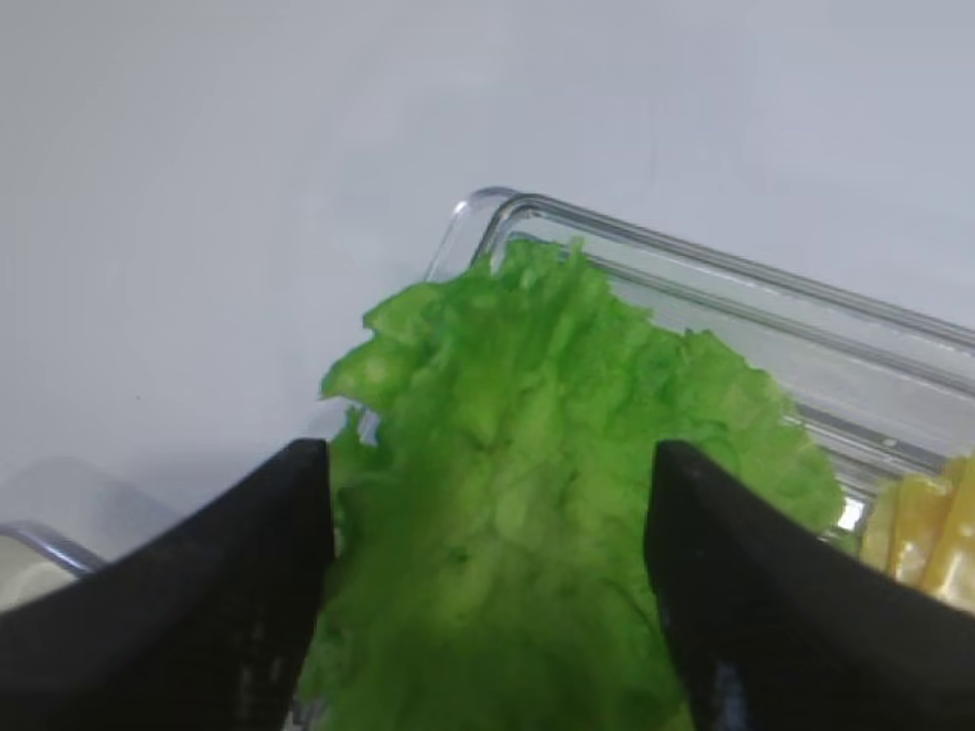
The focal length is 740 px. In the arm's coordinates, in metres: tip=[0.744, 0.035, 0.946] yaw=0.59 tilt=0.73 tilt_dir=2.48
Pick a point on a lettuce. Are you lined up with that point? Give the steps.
Lettuce: at (549, 504)
Going straight down, the gripper lands at: (544, 517)
Gap right in the picture ≈ 0.001 m
Gap up in the picture ≈ 0.003 m
Picture right, in the arm's axes = (cos(yaw), sin(yaw)) = (cos(0.59), sin(0.59)) = (0.831, 0.556)
Picture up, in the arm's axes = (-sin(yaw), cos(yaw)) = (-0.556, 0.831)
Move = gap right × picture right + gap up × picture up = 0.001 × (0.831, 0.556) + 0.003 × (-0.556, 0.831) = (-0.001, 0.003) m
Goal = tip + move = (0.744, 0.035) + (-0.001, 0.003) = (0.743, 0.038) m
Length of the move = √((-0.001)² + 0.003²) = 0.003 m
Lined up (within 0.02 m)? 0.003 < 0.02, so yes
